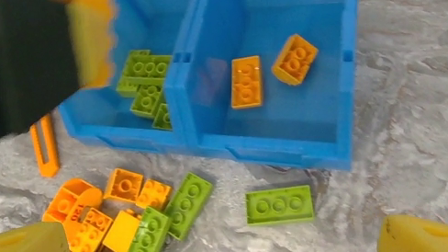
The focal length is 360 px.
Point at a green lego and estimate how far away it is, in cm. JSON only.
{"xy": [184, 209], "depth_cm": 37.5}
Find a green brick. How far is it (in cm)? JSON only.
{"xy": [145, 248], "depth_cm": 36.1}
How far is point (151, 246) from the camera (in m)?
0.358
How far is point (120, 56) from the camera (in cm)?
47.8
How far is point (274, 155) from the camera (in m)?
0.334
